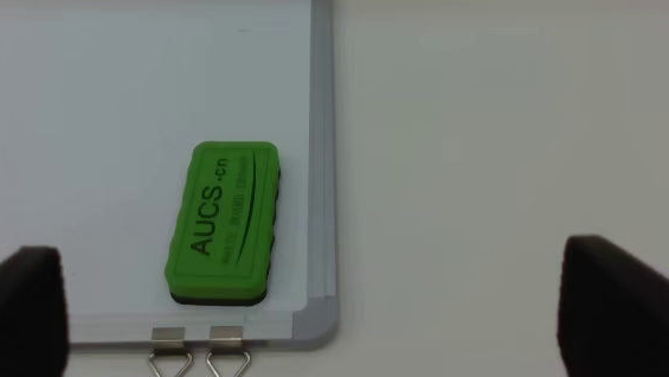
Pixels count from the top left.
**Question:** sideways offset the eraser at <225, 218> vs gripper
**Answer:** 3.4cm to the left.

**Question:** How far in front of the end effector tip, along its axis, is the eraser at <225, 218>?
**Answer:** 26.5cm.

